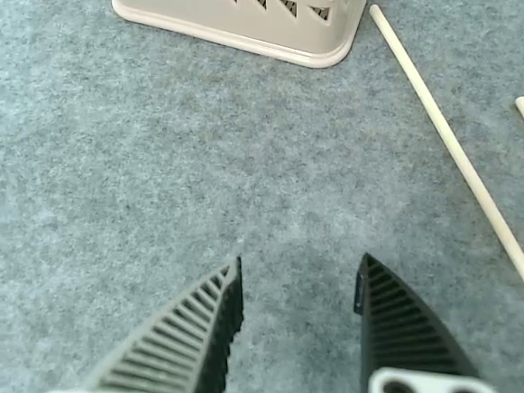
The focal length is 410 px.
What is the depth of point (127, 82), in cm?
22.9
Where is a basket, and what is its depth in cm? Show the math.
Pixel: (243, 23)
Edge pixels: (149, 25), (358, 25)
Size in pixels = 358 - 149 = 209 px
Real size ≈ 12.3 cm
Depth = focal length × real size / size in pixels = 410 × 12.3 / 209 = 24.1 cm
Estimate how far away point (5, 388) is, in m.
0.171
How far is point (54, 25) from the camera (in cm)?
24.6
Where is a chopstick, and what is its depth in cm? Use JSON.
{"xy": [470, 173], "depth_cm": 20.0}
